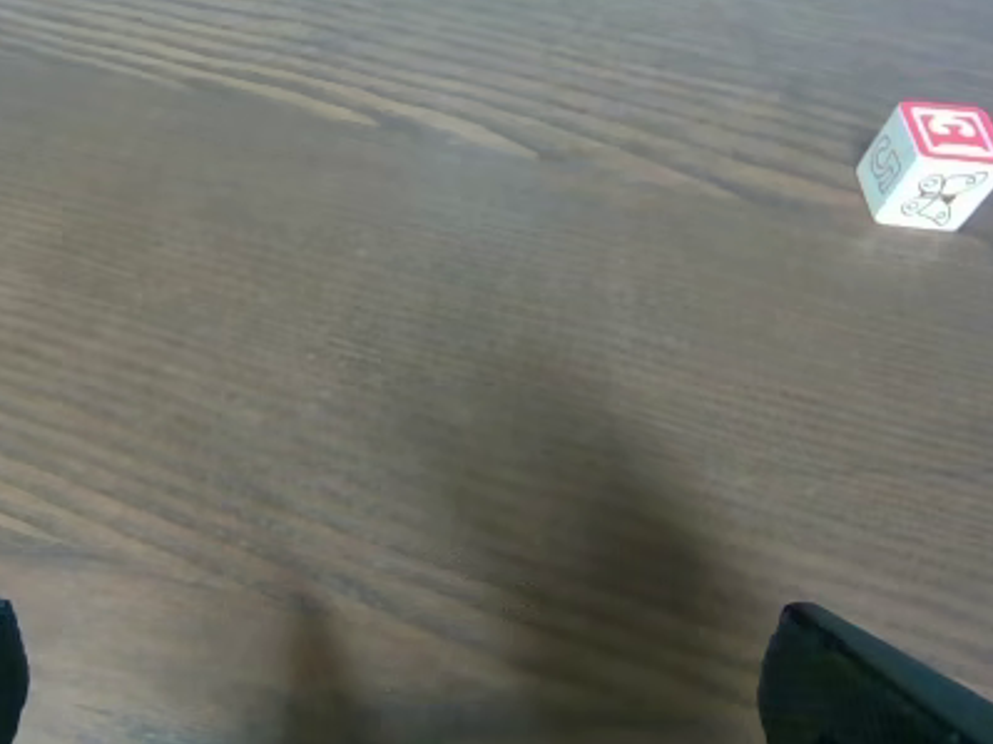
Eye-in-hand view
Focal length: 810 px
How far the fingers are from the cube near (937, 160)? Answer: The cube near (937, 160) lies roughly 0.262 m from the fingertips.
